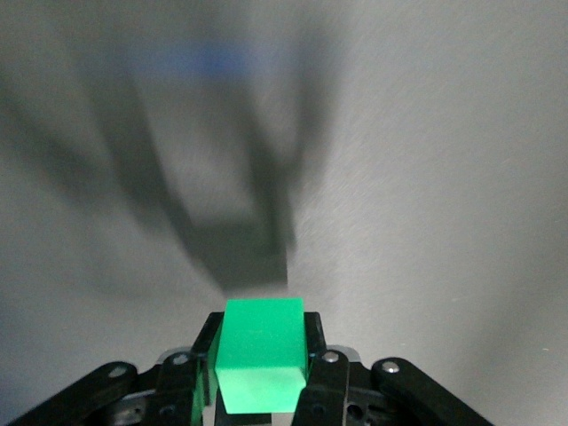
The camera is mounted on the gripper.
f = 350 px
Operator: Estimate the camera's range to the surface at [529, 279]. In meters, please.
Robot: 0.193 m
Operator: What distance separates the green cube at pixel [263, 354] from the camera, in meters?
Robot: 0.127 m
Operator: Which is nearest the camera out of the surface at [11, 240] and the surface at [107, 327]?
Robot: the surface at [11, 240]
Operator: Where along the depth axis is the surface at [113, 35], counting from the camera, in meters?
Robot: 0.106 m
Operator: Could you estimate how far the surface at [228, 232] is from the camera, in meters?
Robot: 0.156 m
